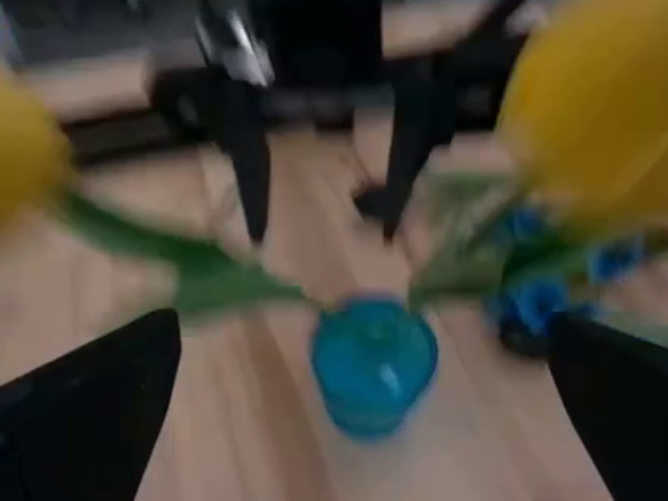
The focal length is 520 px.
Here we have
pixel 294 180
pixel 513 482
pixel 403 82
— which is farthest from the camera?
pixel 294 180

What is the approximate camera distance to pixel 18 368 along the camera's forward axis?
36.1 centimetres

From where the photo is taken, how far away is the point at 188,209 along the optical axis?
453mm

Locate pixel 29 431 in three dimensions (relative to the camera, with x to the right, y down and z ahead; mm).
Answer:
(-35, 21, 59)

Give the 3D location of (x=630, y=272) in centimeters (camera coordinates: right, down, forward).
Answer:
(23.1, 1.7, 40.5)

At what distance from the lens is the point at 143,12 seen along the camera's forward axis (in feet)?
7.281

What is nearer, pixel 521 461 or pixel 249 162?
pixel 249 162

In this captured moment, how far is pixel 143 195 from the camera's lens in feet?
1.523

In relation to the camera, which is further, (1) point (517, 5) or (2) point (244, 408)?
(1) point (517, 5)

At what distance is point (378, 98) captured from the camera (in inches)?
10.30

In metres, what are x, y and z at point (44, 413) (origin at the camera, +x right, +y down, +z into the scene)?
(-0.035, 0.020, 0.062)

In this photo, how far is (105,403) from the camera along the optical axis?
0.075 meters

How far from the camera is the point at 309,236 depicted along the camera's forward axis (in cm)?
43.2

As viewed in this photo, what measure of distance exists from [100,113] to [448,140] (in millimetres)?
388

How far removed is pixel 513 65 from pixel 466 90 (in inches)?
0.91

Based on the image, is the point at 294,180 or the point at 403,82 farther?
the point at 294,180

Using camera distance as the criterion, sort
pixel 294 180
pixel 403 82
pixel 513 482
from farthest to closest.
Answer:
pixel 294 180
pixel 513 482
pixel 403 82

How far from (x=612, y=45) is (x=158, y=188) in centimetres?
42.1

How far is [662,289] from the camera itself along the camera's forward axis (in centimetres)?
39.5

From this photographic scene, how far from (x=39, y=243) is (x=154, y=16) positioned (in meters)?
2.099

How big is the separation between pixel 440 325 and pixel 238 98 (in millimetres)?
216

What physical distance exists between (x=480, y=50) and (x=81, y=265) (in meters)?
0.341

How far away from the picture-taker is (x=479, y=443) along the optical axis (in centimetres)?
32.7
